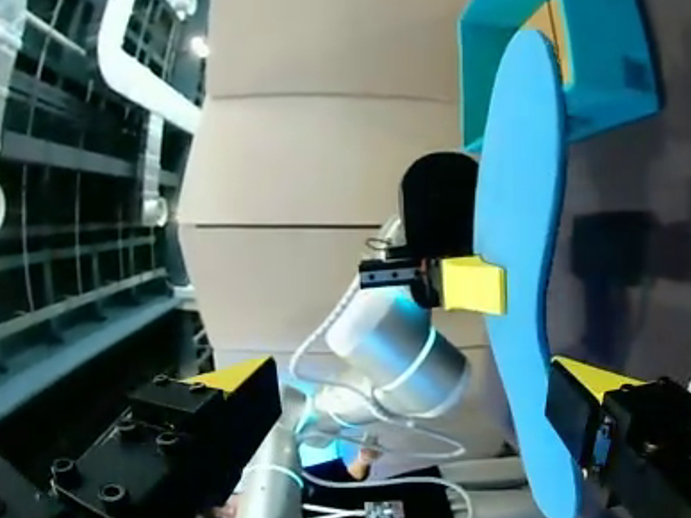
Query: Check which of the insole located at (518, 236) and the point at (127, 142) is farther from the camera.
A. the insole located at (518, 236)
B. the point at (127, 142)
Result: B.
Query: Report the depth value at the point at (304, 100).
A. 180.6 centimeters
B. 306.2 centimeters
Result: A.
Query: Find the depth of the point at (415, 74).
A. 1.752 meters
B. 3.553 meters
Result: A.
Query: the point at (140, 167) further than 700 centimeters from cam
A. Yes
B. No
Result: B.
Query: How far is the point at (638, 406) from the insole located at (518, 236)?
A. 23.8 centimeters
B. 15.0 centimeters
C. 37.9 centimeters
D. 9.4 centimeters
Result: D.
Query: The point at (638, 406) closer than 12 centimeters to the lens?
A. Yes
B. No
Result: A.
